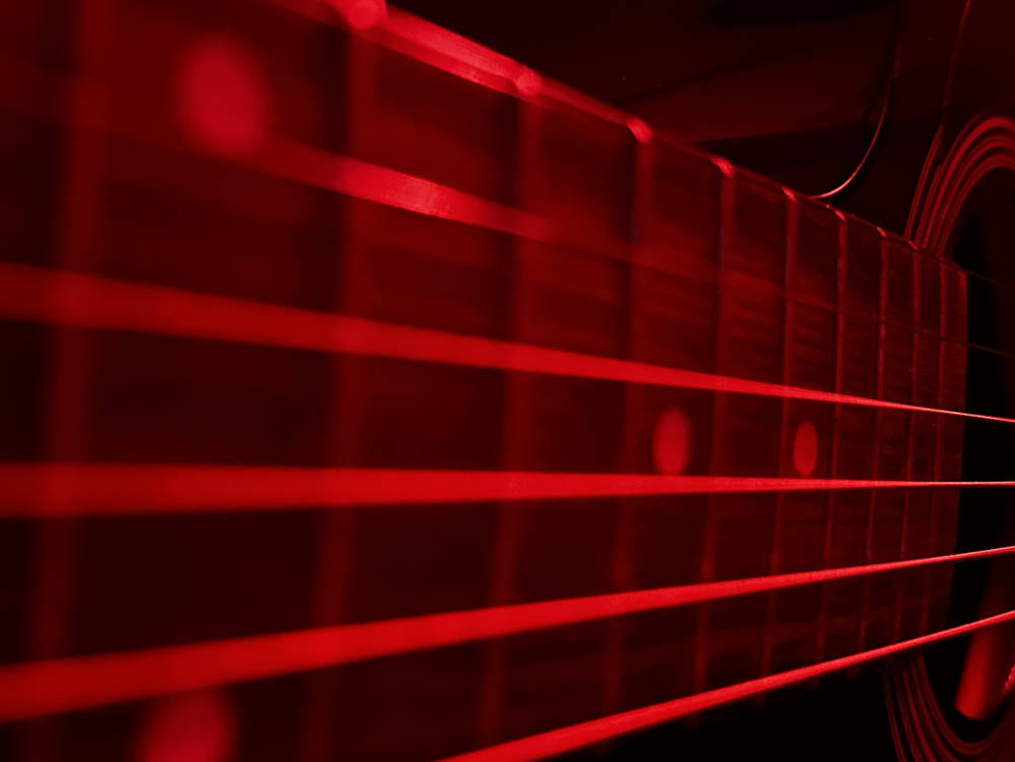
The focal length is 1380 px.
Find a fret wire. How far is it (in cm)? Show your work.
Position in the image: (512, 435)
Endpoints: (494, 738), (526, 106)
Apparent size = sqrt((526 - 494)^2 + (738 - 106)^2) = 633 px
True size: about 5.2 cm
Depth = focal length * true size / apparent size = 1380 * 5.2 / 633 = 11.3 cm
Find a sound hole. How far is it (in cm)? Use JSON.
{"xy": [1001, 447], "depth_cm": 23.4}
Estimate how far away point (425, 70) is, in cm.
10.5
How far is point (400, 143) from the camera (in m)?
0.103
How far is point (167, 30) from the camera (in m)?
0.089
